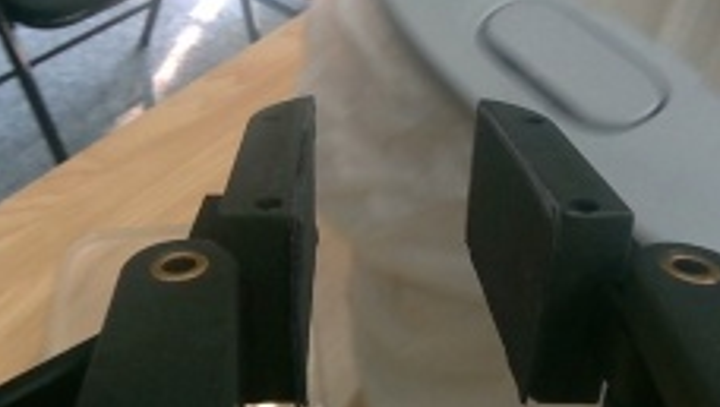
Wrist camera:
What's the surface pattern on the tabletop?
It has a light wood grain pattern.
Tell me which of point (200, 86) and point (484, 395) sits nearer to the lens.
point (484, 395)
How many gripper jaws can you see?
There are two gripper jaws in view.
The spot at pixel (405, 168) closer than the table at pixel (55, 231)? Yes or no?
yes
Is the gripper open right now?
Yes, it's open.
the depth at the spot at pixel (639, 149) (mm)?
125mm
